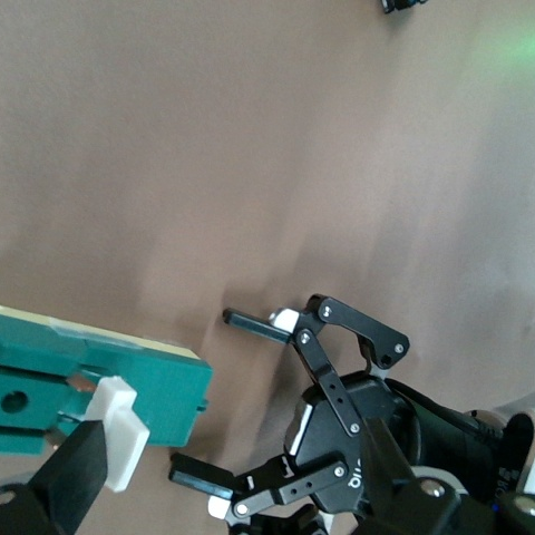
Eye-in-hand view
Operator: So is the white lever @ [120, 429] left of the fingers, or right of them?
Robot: Left
